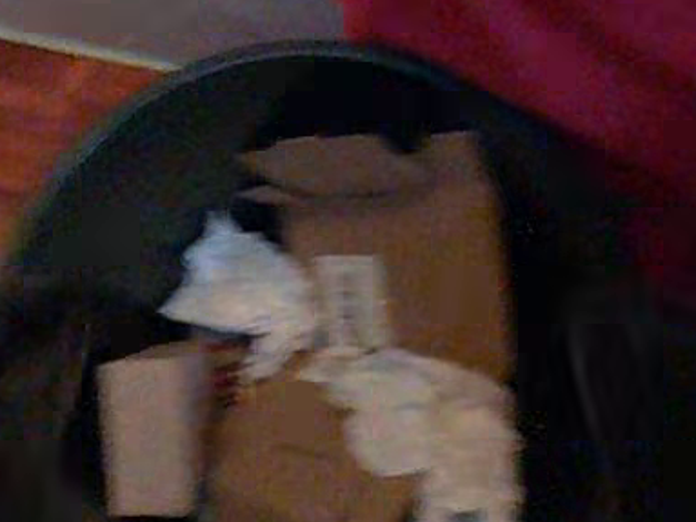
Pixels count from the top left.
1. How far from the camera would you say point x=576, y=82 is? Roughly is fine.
29 cm
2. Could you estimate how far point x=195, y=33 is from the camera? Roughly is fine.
60 cm
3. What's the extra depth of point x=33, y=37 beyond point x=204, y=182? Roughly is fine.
24 cm
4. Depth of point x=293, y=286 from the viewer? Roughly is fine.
45 cm
